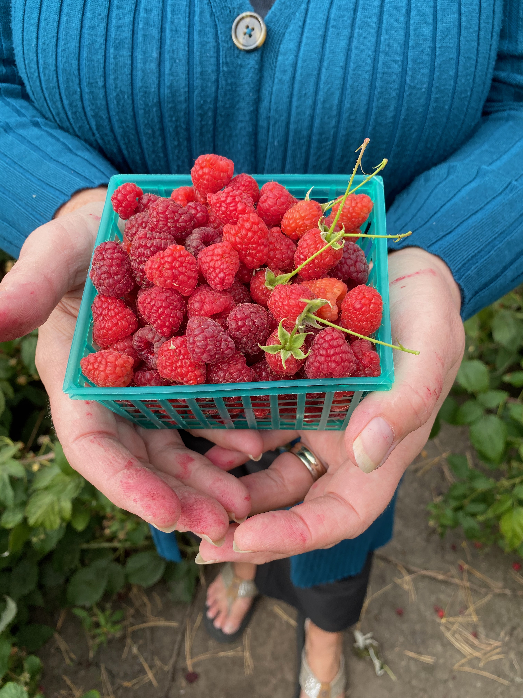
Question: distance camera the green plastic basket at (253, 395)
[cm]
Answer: 27.1 centimeters

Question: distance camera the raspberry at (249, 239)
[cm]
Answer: 27.5 centimeters

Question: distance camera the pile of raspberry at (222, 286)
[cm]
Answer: 27.5 centimeters

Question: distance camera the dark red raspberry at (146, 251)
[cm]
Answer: 27.8 centimeters

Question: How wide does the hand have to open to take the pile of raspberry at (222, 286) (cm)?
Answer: 10.5 centimeters

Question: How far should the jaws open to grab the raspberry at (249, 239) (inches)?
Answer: 0.8 inches

